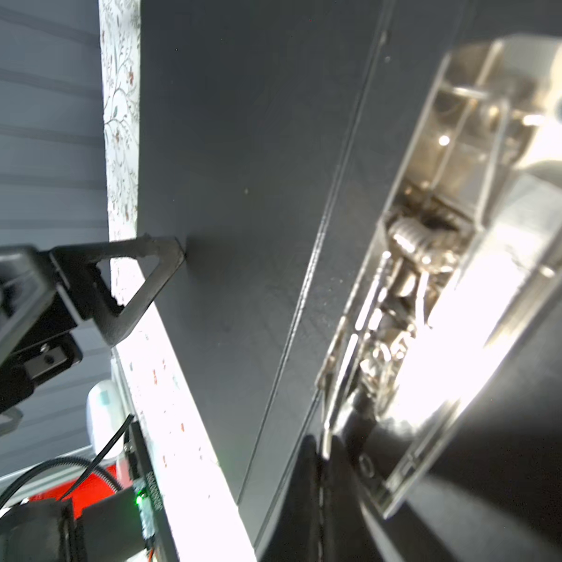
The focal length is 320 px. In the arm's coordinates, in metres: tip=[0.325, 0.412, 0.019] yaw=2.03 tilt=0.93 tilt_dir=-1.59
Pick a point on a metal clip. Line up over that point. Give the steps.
Metal clip: pixel (472, 243)
Spot straight below the gripper: (336, 444)
Error right in the image ≈ 0.041 m
Error up in the image ≈ 0.059 m
Image right, in the arm's axes = (cos(yaw), sin(yaw)) = (cos(2.03), sin(2.03)) = (-0.443, 0.896)
Image up, in the arm's axes = (-sin(yaw), cos(yaw)) = (-0.896, -0.443)
Move = error right · image right + error up · image up = 0.041 · (-0.443, 0.896) + 0.059 · (-0.896, -0.443) = (-0.071, 0.011) m
New position = tip + move = (0.325, 0.412) + (-0.071, 0.011) = (0.254, 0.423) m
Distance to move = √((-0.071)² + 0.011²) = 0.072 m
Lined up already (within 0.02 m)? 0.072 ≥ 0.02, so no
